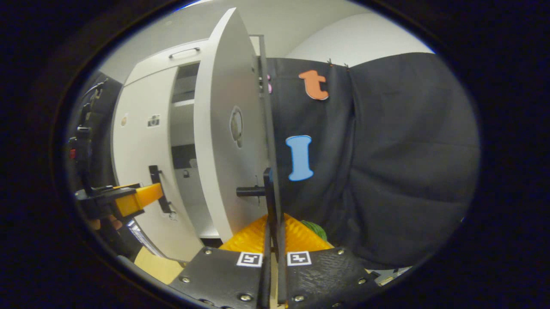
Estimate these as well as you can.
### what is distance of the spot at pixel (166, 119) to the camera
0.228 m

### What is the distance between the camera and the spot at pixel (300, 145)?
0.723 m

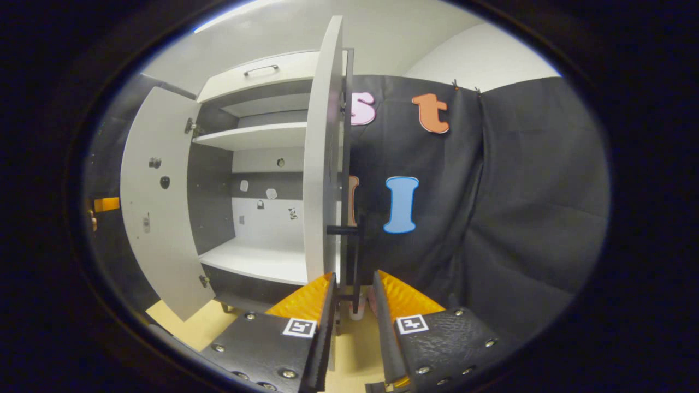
### what is distance of the spot at pixel (369, 197) to the camera
0.709 m

### What is the distance between the camera and the spot at pixel (209, 194)?
0.399 m

